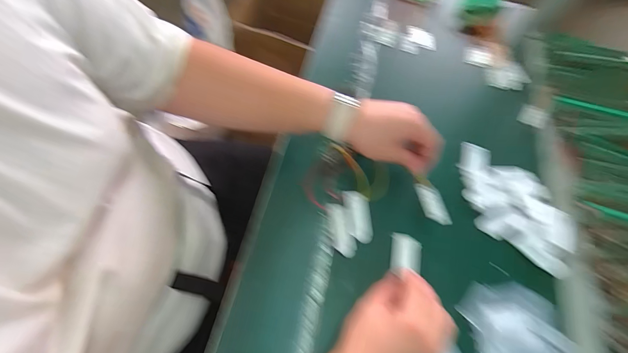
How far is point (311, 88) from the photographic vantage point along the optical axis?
355mm

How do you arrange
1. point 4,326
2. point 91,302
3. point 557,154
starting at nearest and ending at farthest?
point 4,326, point 91,302, point 557,154

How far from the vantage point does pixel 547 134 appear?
1.626ft

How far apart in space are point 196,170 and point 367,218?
279mm

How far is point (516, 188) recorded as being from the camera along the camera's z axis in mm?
425

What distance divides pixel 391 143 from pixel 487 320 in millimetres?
234

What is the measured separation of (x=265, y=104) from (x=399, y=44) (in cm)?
33.0

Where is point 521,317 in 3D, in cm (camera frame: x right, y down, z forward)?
(24.4, 16.6, 35.9)

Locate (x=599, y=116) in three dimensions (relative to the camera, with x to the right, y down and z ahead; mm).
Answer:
(453, -95, 485)

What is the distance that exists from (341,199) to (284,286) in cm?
12.9

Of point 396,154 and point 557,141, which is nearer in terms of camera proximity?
point 396,154

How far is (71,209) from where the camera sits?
0.23 metres

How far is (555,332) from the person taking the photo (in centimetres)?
35.4

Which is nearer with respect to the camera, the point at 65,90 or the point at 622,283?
the point at 65,90

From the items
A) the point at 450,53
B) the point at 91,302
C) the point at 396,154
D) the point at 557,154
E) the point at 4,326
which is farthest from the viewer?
the point at 450,53

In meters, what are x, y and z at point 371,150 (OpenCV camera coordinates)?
(0.070, -0.032, 0.371)

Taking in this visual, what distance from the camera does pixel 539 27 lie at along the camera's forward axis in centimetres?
62.4

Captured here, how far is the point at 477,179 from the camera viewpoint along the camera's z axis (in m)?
0.44

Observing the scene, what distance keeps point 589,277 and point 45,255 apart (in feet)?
1.85

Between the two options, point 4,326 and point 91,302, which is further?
point 91,302

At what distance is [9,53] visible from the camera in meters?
0.18

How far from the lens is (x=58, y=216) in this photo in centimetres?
22.1

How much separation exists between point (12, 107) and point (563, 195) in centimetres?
60.7
